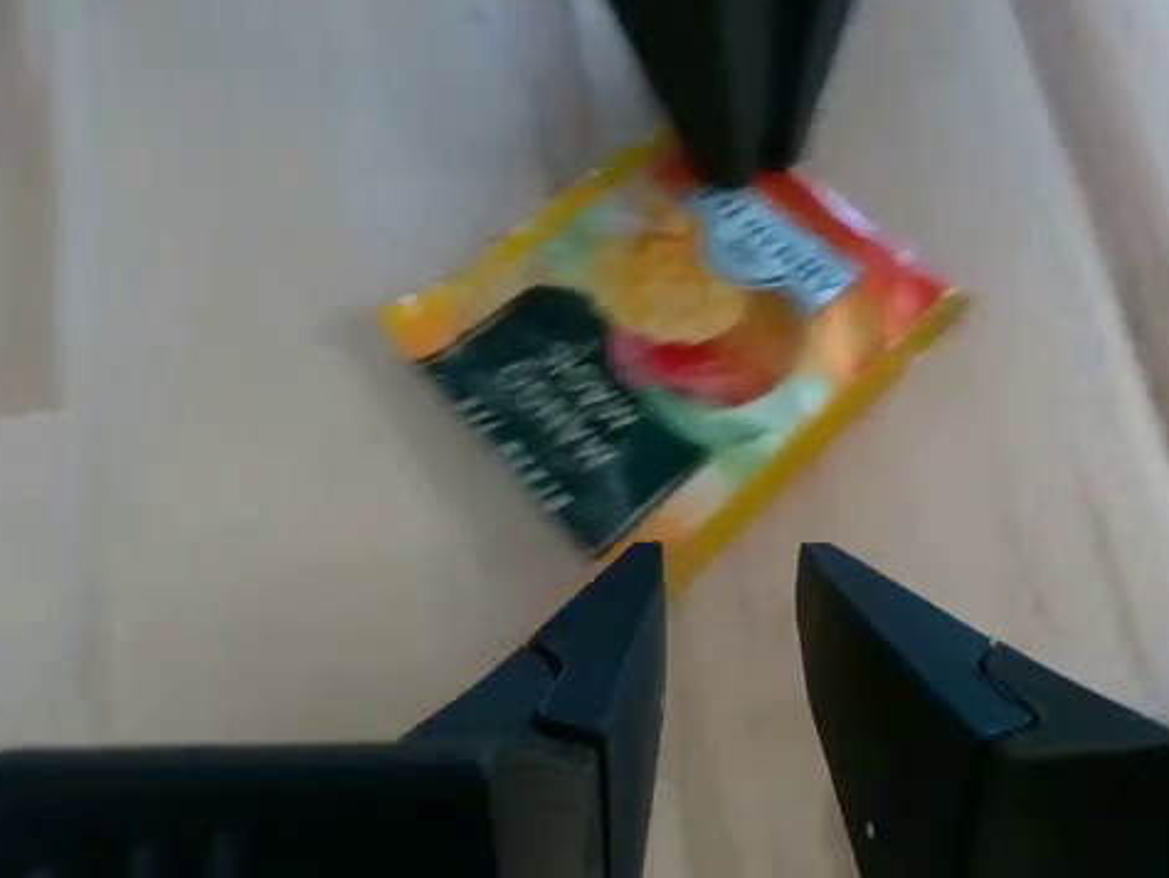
The width of the mango packet at (662, 344) is 70 millimeters.
